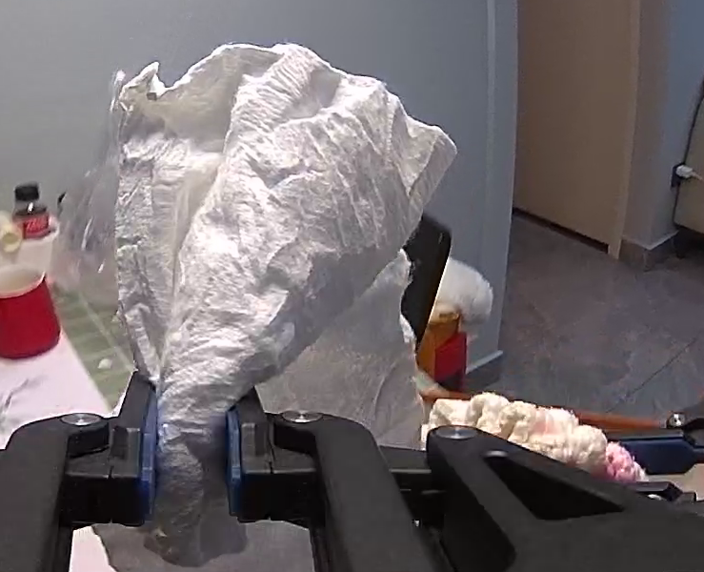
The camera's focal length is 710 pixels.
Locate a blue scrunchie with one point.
No blue scrunchie in view
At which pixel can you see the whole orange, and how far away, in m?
Not in the image
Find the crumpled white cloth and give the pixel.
271,240
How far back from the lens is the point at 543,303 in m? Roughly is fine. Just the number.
2.42
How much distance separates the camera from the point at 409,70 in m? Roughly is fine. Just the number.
1.43
